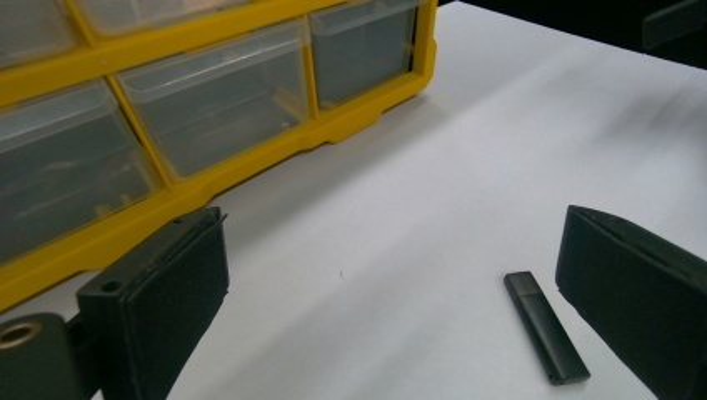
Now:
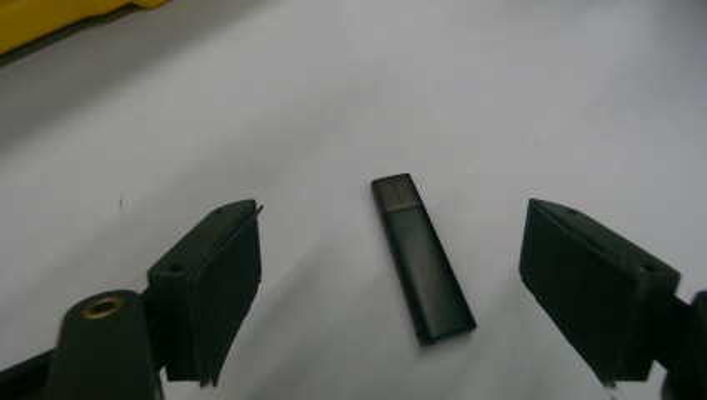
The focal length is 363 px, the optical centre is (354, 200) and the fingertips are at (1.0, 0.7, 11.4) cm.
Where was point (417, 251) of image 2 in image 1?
[543, 323]
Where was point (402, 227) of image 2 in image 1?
[530, 307]
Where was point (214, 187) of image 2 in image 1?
[399, 270]
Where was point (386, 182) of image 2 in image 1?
[515, 276]
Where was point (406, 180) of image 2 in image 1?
[529, 276]
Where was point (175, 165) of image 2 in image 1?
[371, 253]
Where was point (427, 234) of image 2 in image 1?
[549, 313]
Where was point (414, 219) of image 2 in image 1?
[538, 302]
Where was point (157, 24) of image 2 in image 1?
[341, 153]
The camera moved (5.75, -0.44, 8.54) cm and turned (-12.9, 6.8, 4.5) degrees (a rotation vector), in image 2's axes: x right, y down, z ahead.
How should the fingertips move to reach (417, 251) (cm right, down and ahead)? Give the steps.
Same point in image 1: (543, 323)
Lens distortion: small
Without the rotation = (543, 323) rotated by (12.9, -6.8, -4.5) degrees = (490, 221)
Disparity in x = 490 - 417 = 73 px
Pixels from centre = 490 - 354 = 136 px
Depth = (focal length * move right - pixels from centre * move ahead) / disparity = (363 * 5.75 - 136 * 8.54) / 73 = (2087.25 - 1161.44) / 73 = 925.81 / 73 = 12.7 cm
Right of the camera = (x - centre x) * depth / focal length = (417 - 354) * 12.7 / 363 = 2.2 cm
Down from the camera = (y - centre y) * depth / focal length = (251 - 200) * 12.7 / 363 = 1.8 cm
Offset = (right, down, depth) - fingertips = (2.2, 1.8, 12.7) - (1.0, 0.7, 11.4) = (1.2, 1.1, 1.3) cm
Between the fingers? maybe
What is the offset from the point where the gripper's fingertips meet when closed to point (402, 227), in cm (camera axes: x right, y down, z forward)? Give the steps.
Same point in image 1: (530, 307)
Lens distortion: small
Without the rotation = (530, 307) rotated by (12.9, -6.8, -4.5) degrees = (478, 208)
Disparity in x = 478 - 402 = 76 px
Pixels from centre = 478 - 354 = 124 px
Depth = (focal length * move right - pixels from centre * move ahead) / disparity = (363 * 5.75 - 124 * 8.54) / 76 = (2087.25 - 1058.96) / 76 = 1028.29 / 76 = 13.5 cm
Right of the camera = (x - centre x) * depth / focal length = (402 - 354) * 13.5 / 363 = 1.8 cm
Down from the camera = (y - centre y) * depth / focal length = (227 - 200) * 13.5 / 363 = 1.0 cm
Offset = (right, down, depth) - fingertips = (1.8, 1.0, 13.5) - (1.0, 0.7, 11.4) = (0.8, 0.3, 2.1) cm
Between the fingers? no
